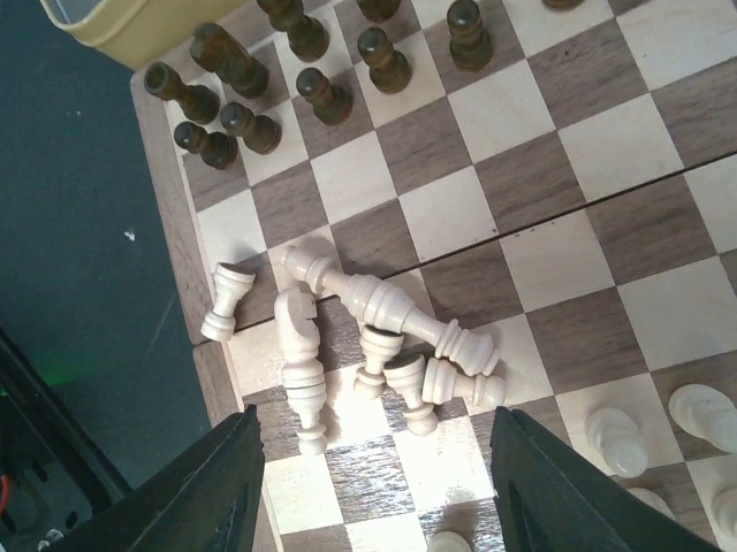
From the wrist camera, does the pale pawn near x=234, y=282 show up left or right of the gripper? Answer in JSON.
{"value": "left"}
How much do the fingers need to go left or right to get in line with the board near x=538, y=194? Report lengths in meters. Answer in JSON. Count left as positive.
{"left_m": -0.057}
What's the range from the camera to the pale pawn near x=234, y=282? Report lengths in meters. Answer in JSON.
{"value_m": 0.184}
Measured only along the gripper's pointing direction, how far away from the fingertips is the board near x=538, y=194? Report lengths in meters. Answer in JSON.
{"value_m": 0.085}
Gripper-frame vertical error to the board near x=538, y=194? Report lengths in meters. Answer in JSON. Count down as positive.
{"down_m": -0.028}
